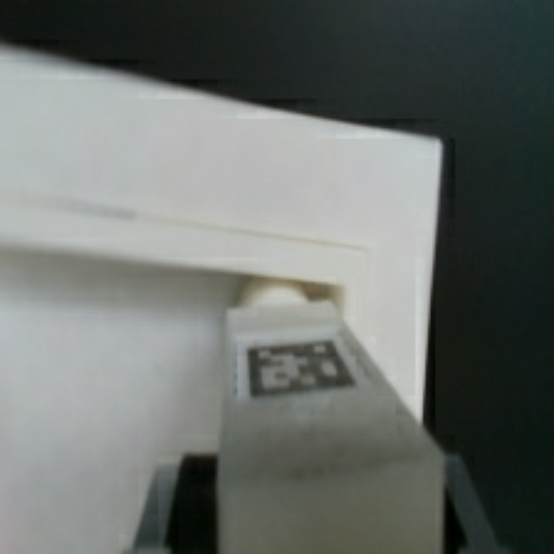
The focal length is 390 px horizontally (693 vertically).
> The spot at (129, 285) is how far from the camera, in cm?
approx. 13.9 cm
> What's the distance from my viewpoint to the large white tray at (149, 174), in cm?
approx. 11.0 cm
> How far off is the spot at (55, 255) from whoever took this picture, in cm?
approx. 13.5 cm
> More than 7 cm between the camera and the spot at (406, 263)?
yes
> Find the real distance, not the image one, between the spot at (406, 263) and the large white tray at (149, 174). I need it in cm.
approx. 7.7 cm
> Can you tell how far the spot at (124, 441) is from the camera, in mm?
approx. 143 mm
